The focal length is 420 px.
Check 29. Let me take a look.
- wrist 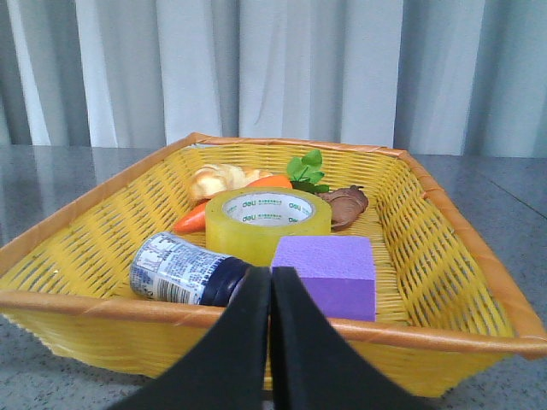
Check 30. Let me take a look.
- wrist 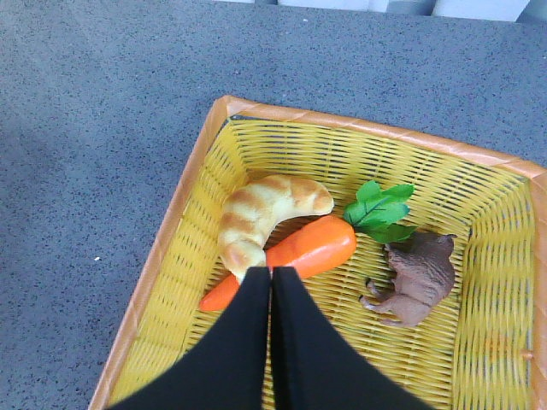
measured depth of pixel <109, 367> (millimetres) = 276
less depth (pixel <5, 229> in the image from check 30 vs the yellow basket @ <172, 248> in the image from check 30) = yellow basket @ <172, 248> in the image from check 30
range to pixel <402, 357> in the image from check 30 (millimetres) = 334
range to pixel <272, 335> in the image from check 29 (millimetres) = 98
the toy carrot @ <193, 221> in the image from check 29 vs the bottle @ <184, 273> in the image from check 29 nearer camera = bottle
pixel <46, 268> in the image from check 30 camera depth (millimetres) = 370
